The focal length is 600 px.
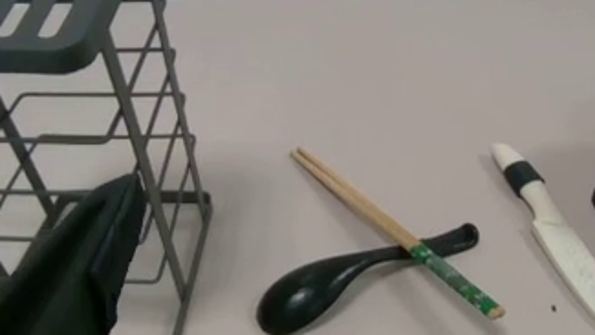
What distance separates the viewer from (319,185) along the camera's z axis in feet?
1.531

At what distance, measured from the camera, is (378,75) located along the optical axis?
1.999 feet

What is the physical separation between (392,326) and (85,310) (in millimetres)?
278

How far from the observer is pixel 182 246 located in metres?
0.409

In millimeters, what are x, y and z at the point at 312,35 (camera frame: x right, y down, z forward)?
(17, -146, 690)

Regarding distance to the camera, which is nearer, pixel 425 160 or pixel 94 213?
pixel 94 213

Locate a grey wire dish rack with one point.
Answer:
(21, 103)

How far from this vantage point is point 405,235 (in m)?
0.387

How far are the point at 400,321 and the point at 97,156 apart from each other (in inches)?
11.44

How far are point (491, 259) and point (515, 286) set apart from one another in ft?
0.089

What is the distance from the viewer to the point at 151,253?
0.407 metres

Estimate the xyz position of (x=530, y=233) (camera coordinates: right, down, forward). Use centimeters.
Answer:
(16.4, 4.6, 41.3)

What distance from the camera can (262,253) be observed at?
0.407 meters

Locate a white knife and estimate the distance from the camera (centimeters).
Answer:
(564, 242), 39.2 centimeters

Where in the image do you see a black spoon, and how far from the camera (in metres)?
(346, 280), 0.357 metres

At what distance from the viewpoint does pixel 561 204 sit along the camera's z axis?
436 mm

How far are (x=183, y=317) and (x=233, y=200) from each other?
0.385ft

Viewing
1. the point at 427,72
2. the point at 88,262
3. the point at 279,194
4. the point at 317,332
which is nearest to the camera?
the point at 88,262

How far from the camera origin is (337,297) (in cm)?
35.6

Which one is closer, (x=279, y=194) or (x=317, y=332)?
(x=317, y=332)
